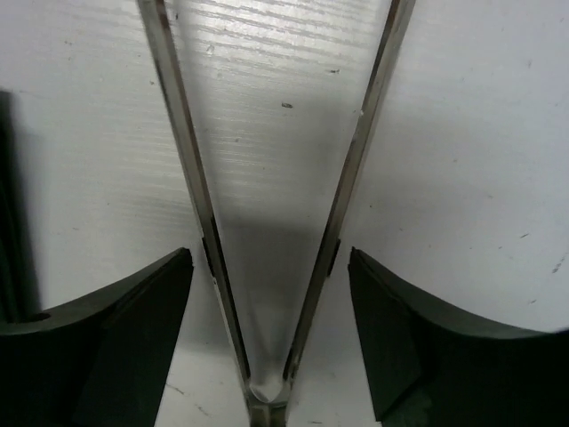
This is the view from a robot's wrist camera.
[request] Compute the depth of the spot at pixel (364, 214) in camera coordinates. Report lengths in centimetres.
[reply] 15.2 cm.
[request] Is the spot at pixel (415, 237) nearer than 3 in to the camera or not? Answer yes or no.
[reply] No.
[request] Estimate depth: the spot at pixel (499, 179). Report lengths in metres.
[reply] 0.145 m.
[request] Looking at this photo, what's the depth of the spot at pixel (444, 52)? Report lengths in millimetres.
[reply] 128 mm.
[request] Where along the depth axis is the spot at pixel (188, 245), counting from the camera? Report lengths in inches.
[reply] 6.4 in.
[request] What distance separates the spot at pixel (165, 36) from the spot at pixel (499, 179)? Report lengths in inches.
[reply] 5.7 in.
